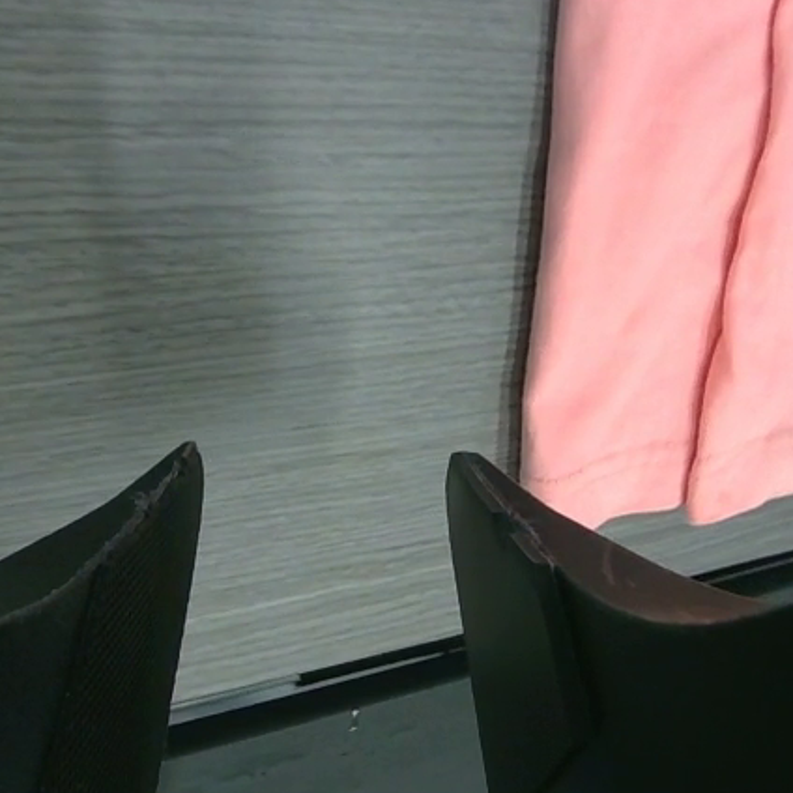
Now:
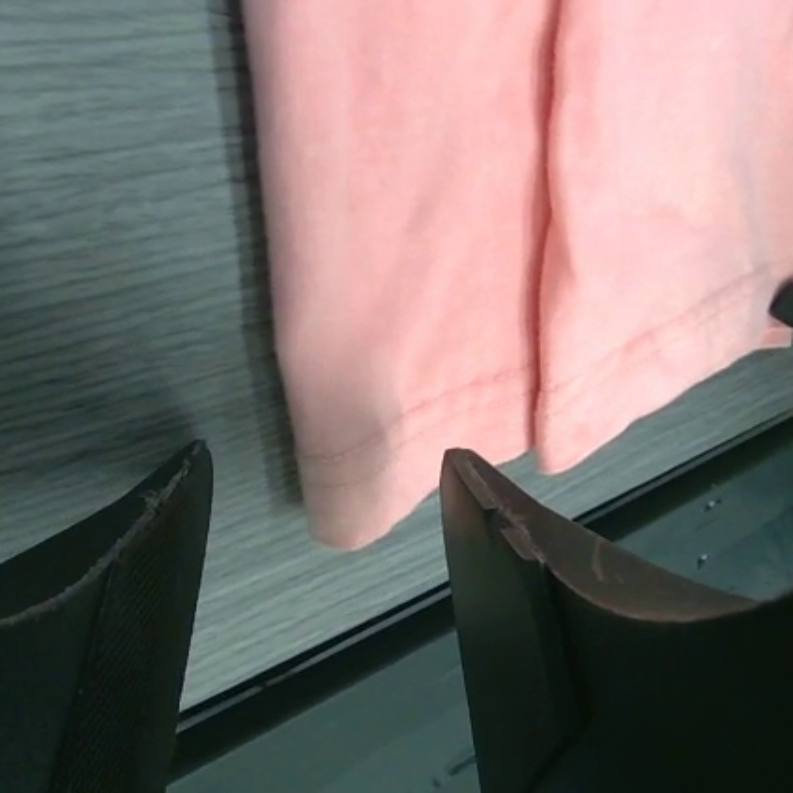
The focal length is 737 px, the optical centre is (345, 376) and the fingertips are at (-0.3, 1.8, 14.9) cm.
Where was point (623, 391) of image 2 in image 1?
[763, 472]
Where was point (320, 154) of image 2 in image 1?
[576, 279]
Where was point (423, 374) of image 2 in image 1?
[615, 433]
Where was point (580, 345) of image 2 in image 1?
[731, 428]
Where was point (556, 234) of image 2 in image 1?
[723, 344]
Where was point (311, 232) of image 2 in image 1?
[559, 329]
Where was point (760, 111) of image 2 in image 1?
out of view
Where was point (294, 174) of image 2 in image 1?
[556, 289]
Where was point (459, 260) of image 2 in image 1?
[651, 356]
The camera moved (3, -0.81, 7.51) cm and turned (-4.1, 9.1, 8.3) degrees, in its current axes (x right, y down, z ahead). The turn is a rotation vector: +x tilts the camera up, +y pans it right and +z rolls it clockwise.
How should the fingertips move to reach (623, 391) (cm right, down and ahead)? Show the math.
Same point in image 1: (763, 472)
Lens distortion: small
Corrected for the turn = (763, 472) rotated by (4.1, -9.1, -8.3) degrees = (624, 365)
Disparity in y = 365 - 391 = -26 px
Pixels from centre = 365 - 376 = -11 px
Depth = (focal length * move down - pixels from centre * move ahead) / disparity = (737 * (-0.81) - (-11) * 7.51) / (-26) = (-596.97 - (-82.61)) / (-26) = -514.36 / (-26) = 19.8 cm
Right of the camera = (x - centre x) * depth / focal length = (623 - 345) * 19.8 / 737 = 7.5 cm
Down from the camera = (y - centre y) * depth / focal length = (391 - 376) * 19.8 / 737 = 0.4 cm
From the fingertips = (right, down, depth) - fingertips = (7.5, 0.4, 19.8) - (-0.3, 1.8, 14.9) = (7.8, -1.4, 4.9) cm
Would the fingertips close on that exact spot? no
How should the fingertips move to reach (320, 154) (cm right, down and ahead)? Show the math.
Same point in image 1: (576, 279)
Lens distortion: small
Corrected for the turn = (576, 279) rotated by (4.1, -9.1, -8.3) degrees = (435, 206)
Disparity in x = 435 - 320 = 115 px
Pixels from centre = 435 - 345 = 90 px
Depth = (focal length * move right - pixels from centre * move ahead) / disparity = (737 * 3 - 90 * 7.51) / 115 = (2211 - 675.9) / 115 = 1535.1 / 115 = 13.3 cm
Right of the camera = (x - centre x) * depth / focal length = (320 - 345) * 13.3 / 737 = -0.5 cm
Down from the camera = (y - centre y) * depth / focal length = (154 - 376) * 13.3 / 737 = -4.0 cm
From the fingertips = (right, down, depth) - fingertips = (-0.5, -4.0, 13.3) - (-0.3, 1.8, 14.9) = (-0.2, -5.8, -1.6) cm
Would the fingertips close on that exact spot? no
